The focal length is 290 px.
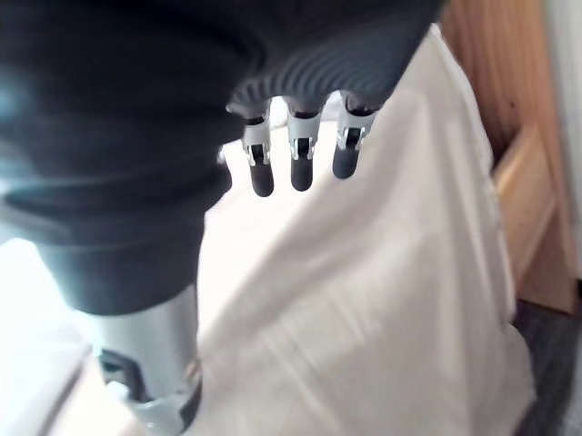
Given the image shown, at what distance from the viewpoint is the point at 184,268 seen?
0.071m

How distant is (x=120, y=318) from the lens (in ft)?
0.224

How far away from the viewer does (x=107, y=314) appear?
68 mm

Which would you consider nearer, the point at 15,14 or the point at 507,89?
the point at 15,14

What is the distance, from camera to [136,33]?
0.040 meters

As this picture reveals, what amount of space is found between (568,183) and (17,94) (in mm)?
852

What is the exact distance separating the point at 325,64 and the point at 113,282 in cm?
7.2

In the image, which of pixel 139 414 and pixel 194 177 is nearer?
pixel 194 177

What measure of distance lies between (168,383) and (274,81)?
0.284ft

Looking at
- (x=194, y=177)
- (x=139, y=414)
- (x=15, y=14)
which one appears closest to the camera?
(x=15, y=14)

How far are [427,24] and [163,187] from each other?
0.072 meters

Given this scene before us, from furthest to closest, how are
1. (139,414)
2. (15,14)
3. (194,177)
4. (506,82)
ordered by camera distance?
(506,82) > (139,414) > (194,177) > (15,14)

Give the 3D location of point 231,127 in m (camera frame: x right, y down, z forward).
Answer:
(-0.010, -0.022, 0.061)

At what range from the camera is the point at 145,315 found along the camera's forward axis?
69 millimetres

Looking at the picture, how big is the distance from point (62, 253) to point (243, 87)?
0.056 meters

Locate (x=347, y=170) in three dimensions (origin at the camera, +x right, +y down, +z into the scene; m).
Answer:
(0.044, -0.039, 0.181)

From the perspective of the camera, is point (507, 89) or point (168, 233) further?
point (507, 89)

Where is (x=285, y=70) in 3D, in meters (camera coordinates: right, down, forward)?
(0.002, -0.040, 0.071)

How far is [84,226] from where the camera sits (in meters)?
0.054

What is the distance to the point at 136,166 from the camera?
0.050 metres

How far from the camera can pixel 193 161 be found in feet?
0.188

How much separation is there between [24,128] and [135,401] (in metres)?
0.073

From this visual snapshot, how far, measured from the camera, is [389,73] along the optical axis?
83 millimetres
